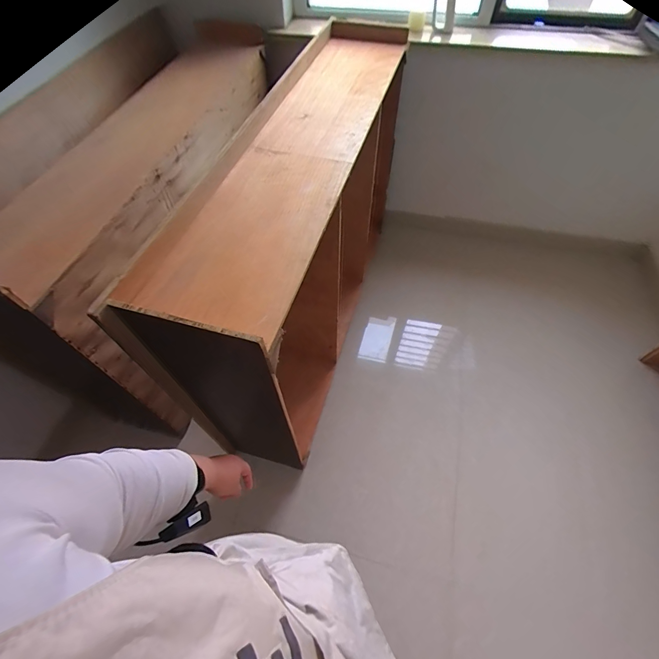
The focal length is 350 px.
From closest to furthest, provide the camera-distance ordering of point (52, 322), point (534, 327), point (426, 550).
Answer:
1. point (52, 322)
2. point (426, 550)
3. point (534, 327)

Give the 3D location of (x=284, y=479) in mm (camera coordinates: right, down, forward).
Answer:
(-170, 571, 1347)

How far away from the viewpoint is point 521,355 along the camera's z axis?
7.349ft

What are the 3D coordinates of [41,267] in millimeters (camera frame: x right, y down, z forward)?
(-735, -159, 901)

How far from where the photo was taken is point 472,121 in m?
1.707

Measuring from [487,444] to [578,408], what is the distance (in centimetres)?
83.3

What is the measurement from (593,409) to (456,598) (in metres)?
1.329

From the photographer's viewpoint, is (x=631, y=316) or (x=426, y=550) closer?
(x=426, y=550)

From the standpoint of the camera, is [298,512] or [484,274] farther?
[484,274]

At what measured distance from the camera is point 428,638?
44.60 inches

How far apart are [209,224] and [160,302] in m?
0.219

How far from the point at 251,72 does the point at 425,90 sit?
743 millimetres

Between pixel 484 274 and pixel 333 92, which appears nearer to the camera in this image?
pixel 333 92

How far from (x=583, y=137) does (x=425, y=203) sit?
2.512 ft

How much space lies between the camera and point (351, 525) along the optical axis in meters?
1.283

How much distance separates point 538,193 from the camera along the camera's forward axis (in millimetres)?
1881

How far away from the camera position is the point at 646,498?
161.4 cm

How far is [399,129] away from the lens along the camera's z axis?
5.375ft

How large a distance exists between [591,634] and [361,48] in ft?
6.999

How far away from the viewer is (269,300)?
68.5 centimetres

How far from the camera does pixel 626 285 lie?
5.821 ft

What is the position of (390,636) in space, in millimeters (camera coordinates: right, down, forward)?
(195, 981, 1127)

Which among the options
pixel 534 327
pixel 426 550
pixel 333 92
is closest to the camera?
pixel 333 92
